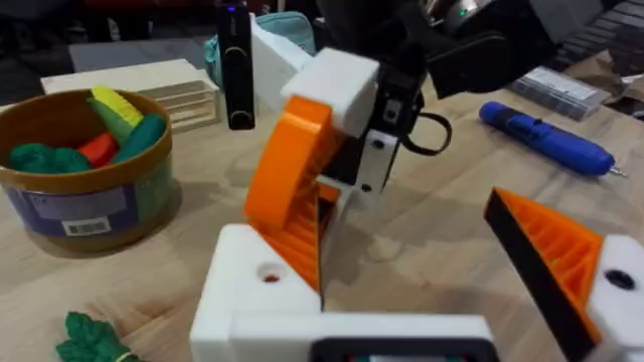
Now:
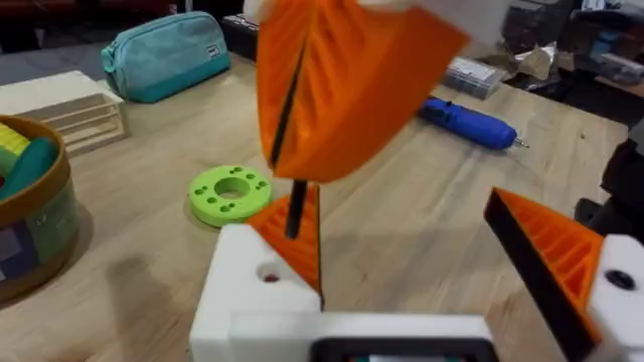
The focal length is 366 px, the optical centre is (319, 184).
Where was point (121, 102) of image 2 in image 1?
[217, 89]
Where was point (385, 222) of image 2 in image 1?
[454, 234]
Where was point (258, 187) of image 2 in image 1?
hidden
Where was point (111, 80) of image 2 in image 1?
[209, 70]
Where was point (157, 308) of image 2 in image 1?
hidden
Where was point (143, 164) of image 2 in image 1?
[229, 148]
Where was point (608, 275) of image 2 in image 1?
on the gripper
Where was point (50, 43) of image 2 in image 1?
[158, 35]
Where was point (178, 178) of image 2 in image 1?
hidden
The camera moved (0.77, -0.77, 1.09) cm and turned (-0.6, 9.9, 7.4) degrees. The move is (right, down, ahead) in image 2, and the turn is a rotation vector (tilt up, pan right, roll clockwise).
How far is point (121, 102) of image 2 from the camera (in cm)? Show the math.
In image 1: (217, 89)
Lens distortion: small
With the camera's turn undone = (217, 89) rotated by (0.6, -9.9, -7.4) degrees = (132, 97)
Shift in x = 132 - 121 = 11 px
Pixels from centre = 132 - 319 = -187 px
Depth = (focal length * move right - pixels from centre * move ahead) / shift = (366 * 0.77 - (-187) * 1.09) / 11 = (281.82 - (-203.83)) / 11 = 485.65 / 11 = 44.1 cm
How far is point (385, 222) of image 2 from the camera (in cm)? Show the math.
In image 1: (454, 234)
Lens distortion: small
With the camera's turn undone = (454, 234) rotated by (0.6, -9.9, -7.4) degrees = (391, 215)
Shift in y = 215 - 222 = -7 px, too small to triangulate
Estimated depth ≈ 42.3 cm
